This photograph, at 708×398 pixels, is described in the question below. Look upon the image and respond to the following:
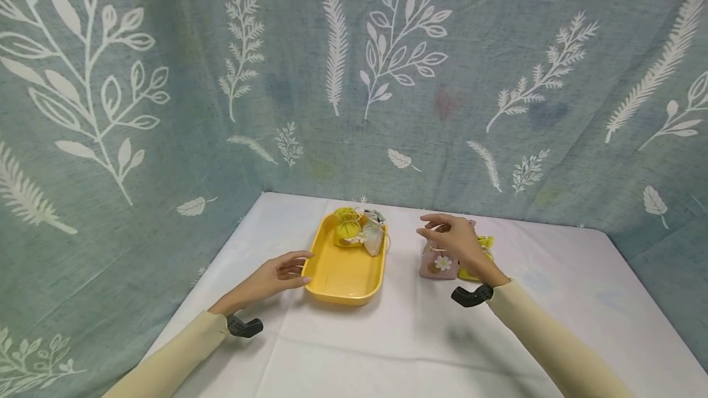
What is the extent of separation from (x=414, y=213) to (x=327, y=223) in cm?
27.7

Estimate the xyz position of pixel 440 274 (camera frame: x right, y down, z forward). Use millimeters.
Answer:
(166, 193, 605)

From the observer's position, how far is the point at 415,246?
69.4 centimetres

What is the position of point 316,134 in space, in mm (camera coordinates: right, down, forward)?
(-131, -181, 687)

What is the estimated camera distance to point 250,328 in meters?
0.456

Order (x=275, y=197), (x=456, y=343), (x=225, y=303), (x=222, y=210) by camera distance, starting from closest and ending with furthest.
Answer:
(x=225, y=303), (x=456, y=343), (x=222, y=210), (x=275, y=197)

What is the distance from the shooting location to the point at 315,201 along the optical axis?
32.10 inches

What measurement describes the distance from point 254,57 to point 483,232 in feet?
2.430

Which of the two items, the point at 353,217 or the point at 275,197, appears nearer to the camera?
the point at 353,217

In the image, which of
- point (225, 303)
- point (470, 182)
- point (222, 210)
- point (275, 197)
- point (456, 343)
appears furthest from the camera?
point (275, 197)

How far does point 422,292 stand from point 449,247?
0.588 ft

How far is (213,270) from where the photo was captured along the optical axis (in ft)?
2.015

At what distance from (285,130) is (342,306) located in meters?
0.492

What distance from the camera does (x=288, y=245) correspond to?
68.0cm

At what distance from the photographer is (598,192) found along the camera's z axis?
67.5cm

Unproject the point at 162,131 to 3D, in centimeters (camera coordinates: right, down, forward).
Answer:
(-31.9, -11.6, 41.5)

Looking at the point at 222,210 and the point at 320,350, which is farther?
the point at 222,210

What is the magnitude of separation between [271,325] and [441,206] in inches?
21.29

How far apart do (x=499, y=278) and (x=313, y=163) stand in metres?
0.543

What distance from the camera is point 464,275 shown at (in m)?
0.606

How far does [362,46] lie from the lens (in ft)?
1.805

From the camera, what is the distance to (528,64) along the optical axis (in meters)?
0.534

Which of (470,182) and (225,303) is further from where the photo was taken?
(470,182)
